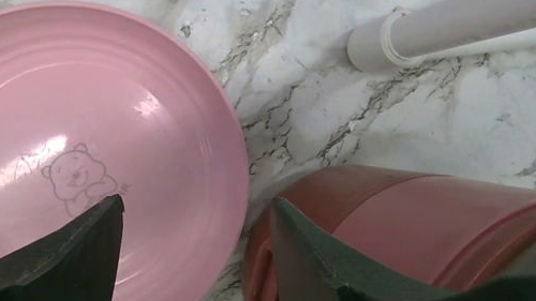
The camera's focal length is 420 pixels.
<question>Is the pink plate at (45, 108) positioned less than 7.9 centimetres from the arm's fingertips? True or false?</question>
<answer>False.</answer>
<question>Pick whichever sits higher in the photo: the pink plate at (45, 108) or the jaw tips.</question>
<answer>The pink plate at (45, 108).</answer>
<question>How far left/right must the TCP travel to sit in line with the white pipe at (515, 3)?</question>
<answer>Right by 13.2 centimetres.</answer>
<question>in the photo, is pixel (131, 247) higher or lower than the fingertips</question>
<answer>Lower.</answer>
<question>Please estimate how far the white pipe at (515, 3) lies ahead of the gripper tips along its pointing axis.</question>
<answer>7.7 centimetres.</answer>
